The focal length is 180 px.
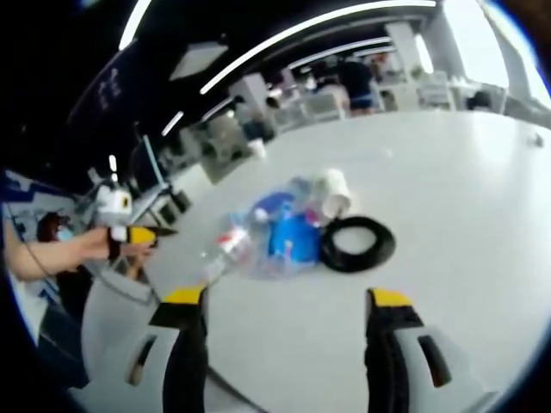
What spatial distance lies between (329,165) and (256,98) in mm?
4800

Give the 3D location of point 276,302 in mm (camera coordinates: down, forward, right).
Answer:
(131, 235, -10)

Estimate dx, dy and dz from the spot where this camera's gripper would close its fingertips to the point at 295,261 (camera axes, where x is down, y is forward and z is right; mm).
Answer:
(20, 129, 5)

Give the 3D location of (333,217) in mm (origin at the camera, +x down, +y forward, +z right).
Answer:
(13, 316, 88)

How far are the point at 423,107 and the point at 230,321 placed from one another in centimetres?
336.2

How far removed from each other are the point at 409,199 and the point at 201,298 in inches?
13.57

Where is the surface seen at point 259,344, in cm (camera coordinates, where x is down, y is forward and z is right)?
(17.4, 18.8, -3.2)

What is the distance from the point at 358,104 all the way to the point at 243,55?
2.898 meters

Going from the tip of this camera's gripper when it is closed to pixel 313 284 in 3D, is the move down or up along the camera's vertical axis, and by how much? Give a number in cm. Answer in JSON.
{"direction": "down", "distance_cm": 4.8}

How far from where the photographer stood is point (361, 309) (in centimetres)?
18.0

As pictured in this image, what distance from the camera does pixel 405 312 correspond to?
6.2 cm

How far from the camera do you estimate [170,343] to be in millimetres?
49

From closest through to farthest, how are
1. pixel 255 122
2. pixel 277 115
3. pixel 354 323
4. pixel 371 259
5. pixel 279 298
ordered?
pixel 354 323
pixel 371 259
pixel 279 298
pixel 277 115
pixel 255 122

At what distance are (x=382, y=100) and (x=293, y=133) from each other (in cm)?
238.9

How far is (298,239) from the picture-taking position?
29.8cm

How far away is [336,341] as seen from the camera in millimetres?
160

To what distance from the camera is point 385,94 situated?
7.218ft

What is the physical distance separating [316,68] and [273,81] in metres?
0.933

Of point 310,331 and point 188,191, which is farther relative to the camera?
point 188,191

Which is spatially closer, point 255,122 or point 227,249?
point 227,249

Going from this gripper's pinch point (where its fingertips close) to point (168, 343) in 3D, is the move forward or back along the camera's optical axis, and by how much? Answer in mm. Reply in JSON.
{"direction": "back", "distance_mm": 79}

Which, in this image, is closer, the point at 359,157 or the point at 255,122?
the point at 359,157

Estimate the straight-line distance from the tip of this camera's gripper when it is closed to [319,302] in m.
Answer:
0.111

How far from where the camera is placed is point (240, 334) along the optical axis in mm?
208

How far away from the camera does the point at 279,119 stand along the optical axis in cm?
276.5

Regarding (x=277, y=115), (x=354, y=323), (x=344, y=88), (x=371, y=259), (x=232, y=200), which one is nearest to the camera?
(x=354, y=323)

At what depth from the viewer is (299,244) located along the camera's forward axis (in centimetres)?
28.8
